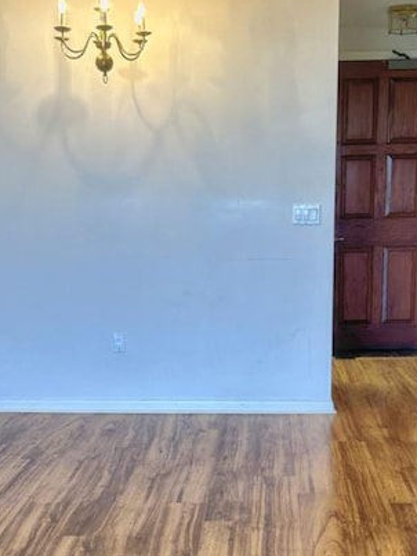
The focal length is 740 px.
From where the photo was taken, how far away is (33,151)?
181 inches

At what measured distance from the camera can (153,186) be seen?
4554 mm

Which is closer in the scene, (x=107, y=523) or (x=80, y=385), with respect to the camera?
(x=107, y=523)

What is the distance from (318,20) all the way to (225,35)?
1.73ft

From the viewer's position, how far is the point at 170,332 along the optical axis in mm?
4618

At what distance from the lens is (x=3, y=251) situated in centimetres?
466

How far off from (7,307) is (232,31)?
212cm

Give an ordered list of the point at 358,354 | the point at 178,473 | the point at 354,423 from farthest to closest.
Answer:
the point at 358,354, the point at 354,423, the point at 178,473

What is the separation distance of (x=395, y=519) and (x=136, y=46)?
3002 mm

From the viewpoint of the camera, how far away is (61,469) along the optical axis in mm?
3664

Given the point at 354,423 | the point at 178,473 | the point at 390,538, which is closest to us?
the point at 390,538

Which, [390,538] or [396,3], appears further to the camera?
[396,3]

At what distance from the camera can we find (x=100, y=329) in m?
4.65

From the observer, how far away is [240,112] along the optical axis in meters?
4.48

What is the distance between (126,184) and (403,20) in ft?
8.47

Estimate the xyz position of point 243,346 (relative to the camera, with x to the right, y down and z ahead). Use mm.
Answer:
(220, 431, 4583)

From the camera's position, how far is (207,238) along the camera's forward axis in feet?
14.9

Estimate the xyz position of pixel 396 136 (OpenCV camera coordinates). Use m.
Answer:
(1.58, -1.16, 6.34)

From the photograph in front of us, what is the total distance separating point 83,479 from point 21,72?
2432mm

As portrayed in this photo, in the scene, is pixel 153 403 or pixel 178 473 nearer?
pixel 178 473

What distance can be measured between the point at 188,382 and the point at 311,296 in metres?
0.94

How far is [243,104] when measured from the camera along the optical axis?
14.7 ft

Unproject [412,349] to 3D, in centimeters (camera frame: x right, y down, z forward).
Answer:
(179, 63, 642)
